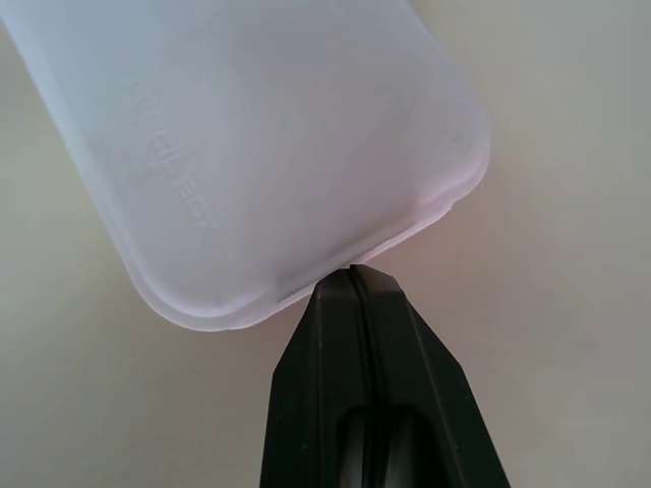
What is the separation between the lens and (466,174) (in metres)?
0.098

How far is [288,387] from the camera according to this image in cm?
6.1

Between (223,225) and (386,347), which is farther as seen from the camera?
(223,225)

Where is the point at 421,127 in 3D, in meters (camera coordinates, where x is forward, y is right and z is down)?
(0.098, 0.025, -0.028)

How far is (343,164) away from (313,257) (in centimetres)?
2.3

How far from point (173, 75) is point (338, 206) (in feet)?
0.175

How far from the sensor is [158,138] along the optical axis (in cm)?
9.7

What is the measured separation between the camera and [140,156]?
9.6 cm

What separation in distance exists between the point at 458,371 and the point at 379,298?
0.018 metres

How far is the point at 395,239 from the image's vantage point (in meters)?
0.105

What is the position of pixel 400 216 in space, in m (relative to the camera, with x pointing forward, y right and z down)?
(0.094, 0.019, -0.006)

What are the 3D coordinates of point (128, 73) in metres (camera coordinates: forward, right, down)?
(0.100, -0.048, -0.042)

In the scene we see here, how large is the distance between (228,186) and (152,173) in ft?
0.062

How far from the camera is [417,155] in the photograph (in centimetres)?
9.6

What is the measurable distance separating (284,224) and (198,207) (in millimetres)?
20

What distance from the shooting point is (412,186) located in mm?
94

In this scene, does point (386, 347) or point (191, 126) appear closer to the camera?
point (386, 347)

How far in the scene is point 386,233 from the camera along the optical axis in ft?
0.305

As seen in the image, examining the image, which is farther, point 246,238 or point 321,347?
point 246,238

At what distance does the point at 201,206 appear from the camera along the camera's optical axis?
0.093m

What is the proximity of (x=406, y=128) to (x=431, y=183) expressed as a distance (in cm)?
1.5
